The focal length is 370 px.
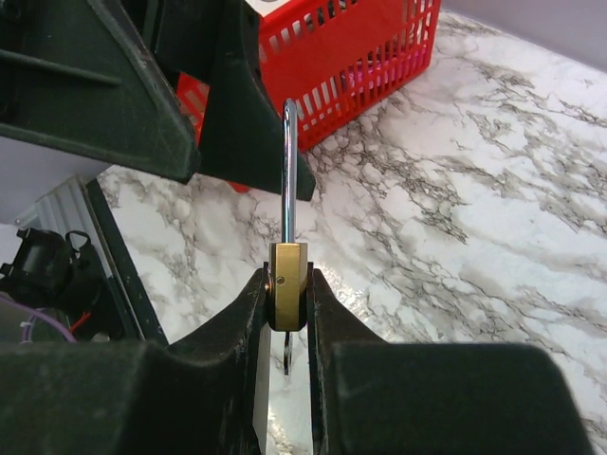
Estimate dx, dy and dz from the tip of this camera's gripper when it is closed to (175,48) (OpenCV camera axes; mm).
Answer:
(-59, -110, 36)

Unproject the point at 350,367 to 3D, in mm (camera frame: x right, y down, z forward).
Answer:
(4, 13, 34)

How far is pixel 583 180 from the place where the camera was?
451 mm

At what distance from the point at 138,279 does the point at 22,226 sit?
0.33m

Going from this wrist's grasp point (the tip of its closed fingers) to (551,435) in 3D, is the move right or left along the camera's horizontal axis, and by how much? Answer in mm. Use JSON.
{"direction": "right", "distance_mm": 26}

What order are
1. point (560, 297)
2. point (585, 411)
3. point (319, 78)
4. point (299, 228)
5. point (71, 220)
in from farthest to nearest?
point (71, 220)
point (299, 228)
point (319, 78)
point (560, 297)
point (585, 411)

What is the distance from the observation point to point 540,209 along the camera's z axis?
448 mm

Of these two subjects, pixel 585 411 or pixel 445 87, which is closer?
pixel 585 411

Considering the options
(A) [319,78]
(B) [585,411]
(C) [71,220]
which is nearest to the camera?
(B) [585,411]

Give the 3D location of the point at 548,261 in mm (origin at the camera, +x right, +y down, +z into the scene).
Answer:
(274, 36, 417)

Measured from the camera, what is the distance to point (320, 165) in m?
0.58

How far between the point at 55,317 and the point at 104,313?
0.228 feet

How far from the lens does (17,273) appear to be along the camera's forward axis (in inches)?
17.09

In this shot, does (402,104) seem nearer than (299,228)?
No

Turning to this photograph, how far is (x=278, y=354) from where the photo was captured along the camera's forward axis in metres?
0.45

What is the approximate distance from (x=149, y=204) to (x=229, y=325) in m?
0.60

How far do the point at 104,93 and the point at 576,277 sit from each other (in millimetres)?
467

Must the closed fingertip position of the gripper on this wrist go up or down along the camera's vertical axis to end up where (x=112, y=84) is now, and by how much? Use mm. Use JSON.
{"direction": "up", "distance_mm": 62}

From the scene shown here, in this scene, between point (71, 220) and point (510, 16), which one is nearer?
point (510, 16)

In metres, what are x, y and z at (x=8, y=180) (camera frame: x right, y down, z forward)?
(-0.543, -0.089, 0.671)

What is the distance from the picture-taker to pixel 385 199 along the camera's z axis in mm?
514

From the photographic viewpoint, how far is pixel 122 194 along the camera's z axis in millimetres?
667

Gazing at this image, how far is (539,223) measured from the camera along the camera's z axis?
1.445ft

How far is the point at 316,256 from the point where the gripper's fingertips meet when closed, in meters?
0.35

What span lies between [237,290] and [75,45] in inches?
16.40

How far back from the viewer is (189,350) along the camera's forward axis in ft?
0.24

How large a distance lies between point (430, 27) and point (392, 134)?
0.524 feet
